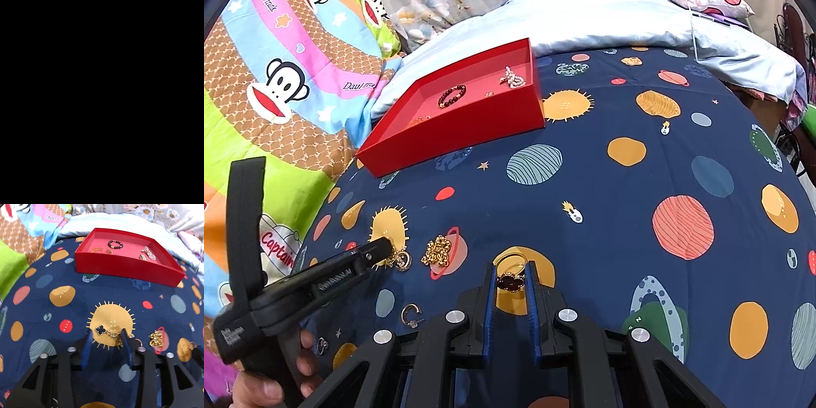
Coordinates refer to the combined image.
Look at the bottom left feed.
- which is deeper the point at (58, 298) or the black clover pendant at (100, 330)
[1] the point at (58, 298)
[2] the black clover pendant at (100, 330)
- 1
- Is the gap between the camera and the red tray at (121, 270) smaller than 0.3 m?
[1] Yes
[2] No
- 1
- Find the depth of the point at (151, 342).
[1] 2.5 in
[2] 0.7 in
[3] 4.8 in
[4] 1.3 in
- 3
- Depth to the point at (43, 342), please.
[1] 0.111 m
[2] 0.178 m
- 1
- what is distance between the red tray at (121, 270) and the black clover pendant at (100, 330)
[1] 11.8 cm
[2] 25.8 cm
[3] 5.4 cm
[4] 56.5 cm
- 1
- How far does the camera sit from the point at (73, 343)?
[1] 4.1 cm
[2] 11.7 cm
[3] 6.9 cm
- 2
